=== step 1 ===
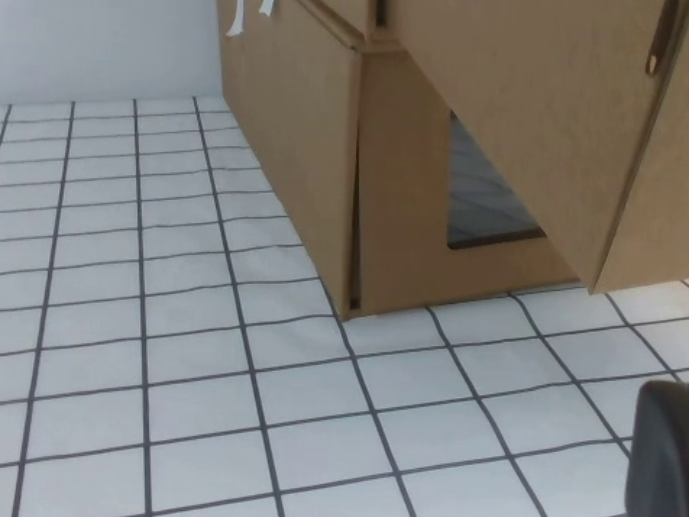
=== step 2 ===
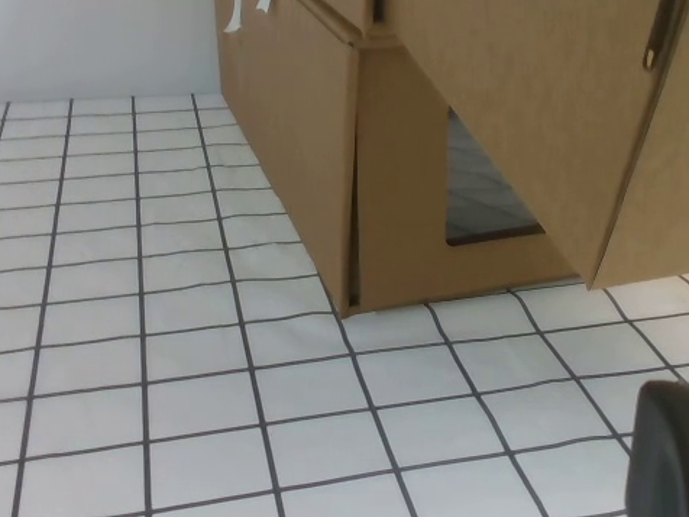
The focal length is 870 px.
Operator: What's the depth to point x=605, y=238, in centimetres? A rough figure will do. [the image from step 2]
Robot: 24 cm
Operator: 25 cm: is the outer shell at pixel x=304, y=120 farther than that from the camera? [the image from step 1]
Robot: yes
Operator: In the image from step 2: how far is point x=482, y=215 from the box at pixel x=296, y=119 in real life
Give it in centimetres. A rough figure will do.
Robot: 12 cm
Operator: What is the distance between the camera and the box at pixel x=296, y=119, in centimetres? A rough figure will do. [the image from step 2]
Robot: 49 cm
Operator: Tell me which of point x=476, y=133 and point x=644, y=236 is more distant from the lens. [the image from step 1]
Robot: point x=476, y=133
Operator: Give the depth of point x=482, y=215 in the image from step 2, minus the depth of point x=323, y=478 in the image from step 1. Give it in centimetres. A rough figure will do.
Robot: 10 cm
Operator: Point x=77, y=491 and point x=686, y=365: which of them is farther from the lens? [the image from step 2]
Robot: point x=686, y=365
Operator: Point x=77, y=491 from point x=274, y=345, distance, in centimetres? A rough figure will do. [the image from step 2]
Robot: 12 cm
